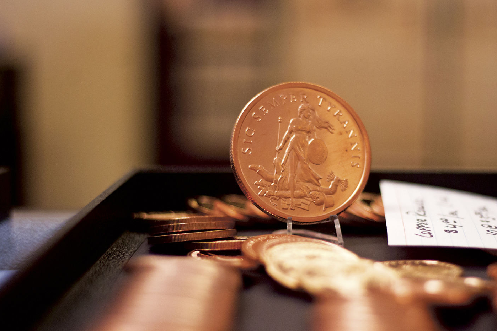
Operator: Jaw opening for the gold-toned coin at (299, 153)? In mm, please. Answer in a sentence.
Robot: The real width of the gold-toned coin at (299, 153) is roughly 40 mm.
